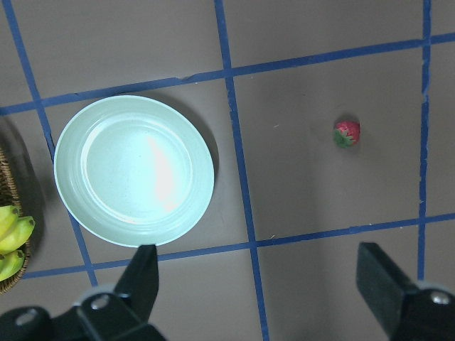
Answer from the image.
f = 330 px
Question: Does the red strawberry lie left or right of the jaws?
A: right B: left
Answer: A

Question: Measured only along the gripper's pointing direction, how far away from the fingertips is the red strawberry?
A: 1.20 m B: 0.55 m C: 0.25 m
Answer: C

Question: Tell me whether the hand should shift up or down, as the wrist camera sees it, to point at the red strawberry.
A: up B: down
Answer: A

